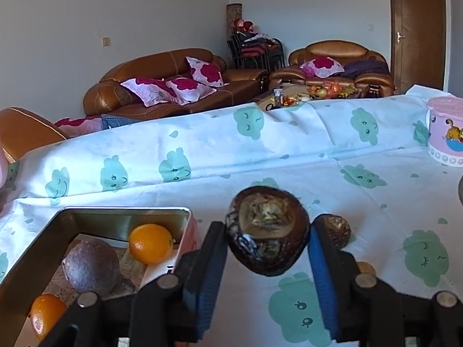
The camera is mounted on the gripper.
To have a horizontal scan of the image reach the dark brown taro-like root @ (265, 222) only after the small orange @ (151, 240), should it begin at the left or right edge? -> Left
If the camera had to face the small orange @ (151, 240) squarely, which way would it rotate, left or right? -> Left
